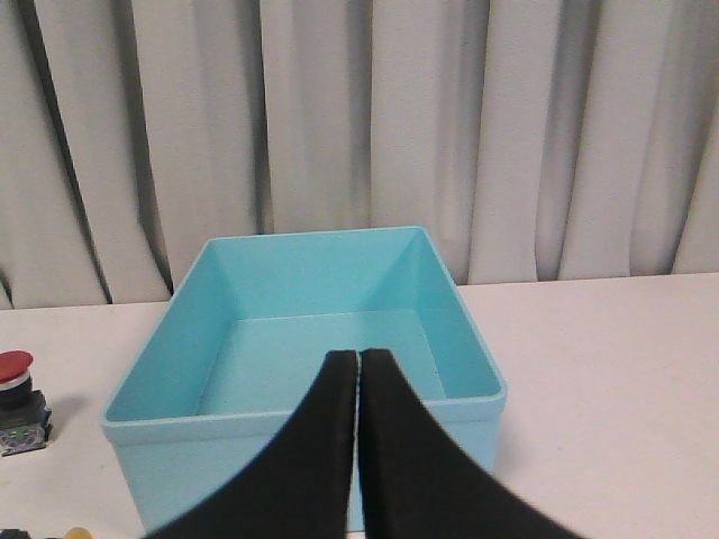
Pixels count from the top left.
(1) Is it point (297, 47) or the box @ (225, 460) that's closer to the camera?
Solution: the box @ (225, 460)
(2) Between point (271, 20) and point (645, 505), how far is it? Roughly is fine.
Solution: 51 centimeters
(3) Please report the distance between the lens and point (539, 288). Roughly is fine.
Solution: 68 centimeters
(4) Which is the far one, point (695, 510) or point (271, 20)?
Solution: point (271, 20)
